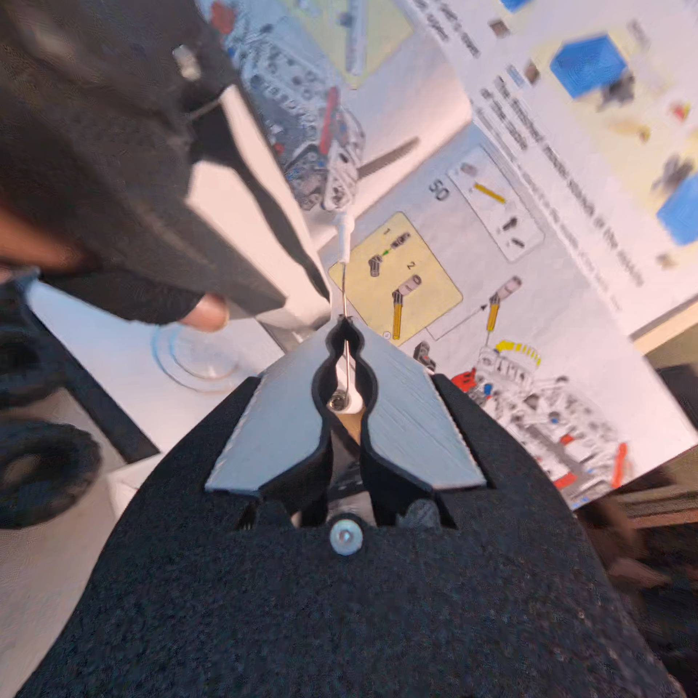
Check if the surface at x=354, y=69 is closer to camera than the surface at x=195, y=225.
no
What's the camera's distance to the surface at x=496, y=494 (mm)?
63
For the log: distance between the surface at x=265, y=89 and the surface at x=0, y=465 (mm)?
239
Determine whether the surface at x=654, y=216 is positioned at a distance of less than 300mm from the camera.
yes
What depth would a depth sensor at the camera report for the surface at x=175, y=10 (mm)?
66
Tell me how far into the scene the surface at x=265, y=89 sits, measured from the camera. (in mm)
147
